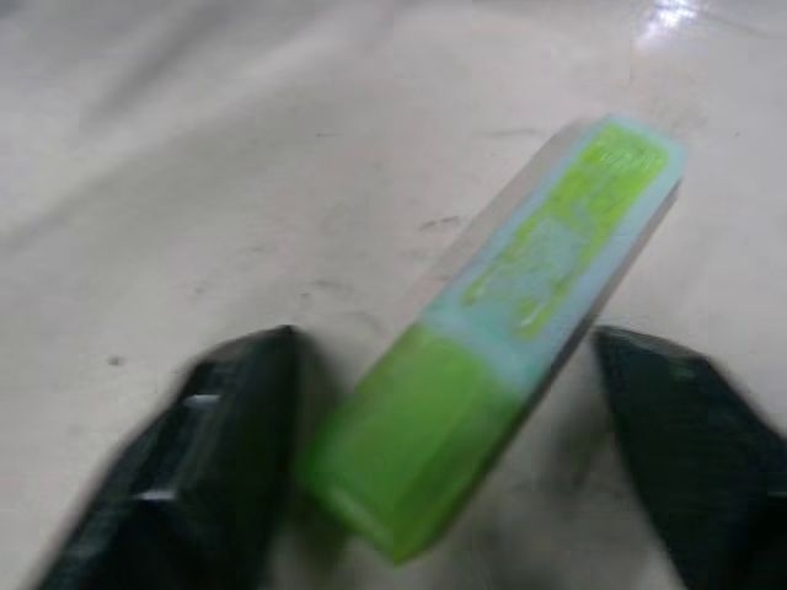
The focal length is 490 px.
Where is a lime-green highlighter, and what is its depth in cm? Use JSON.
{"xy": [395, 464], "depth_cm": 7.6}
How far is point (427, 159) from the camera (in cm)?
12.3
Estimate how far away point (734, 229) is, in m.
0.111
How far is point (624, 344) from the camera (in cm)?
8.5
